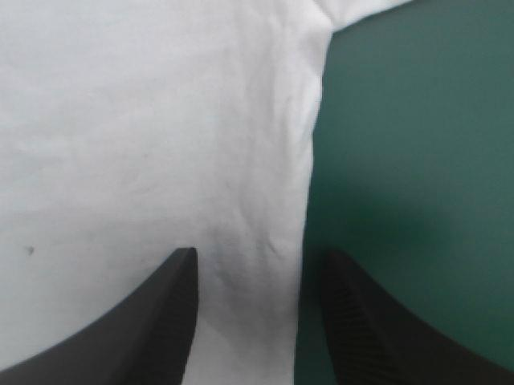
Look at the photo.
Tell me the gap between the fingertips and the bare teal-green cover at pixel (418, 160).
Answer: roughly 5.8 cm
